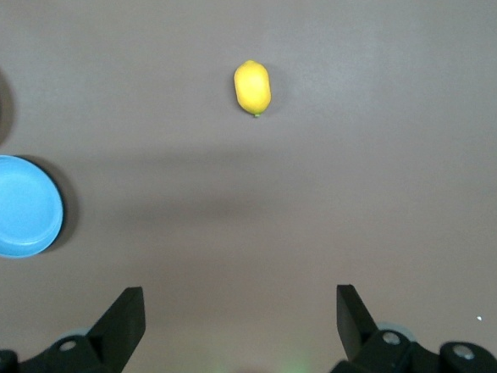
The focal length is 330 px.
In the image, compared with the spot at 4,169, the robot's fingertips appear lower.
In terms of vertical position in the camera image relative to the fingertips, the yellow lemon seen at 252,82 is further up.
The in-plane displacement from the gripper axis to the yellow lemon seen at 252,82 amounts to 2 mm left and 159 mm up.
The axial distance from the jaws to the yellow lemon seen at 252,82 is 391 mm.
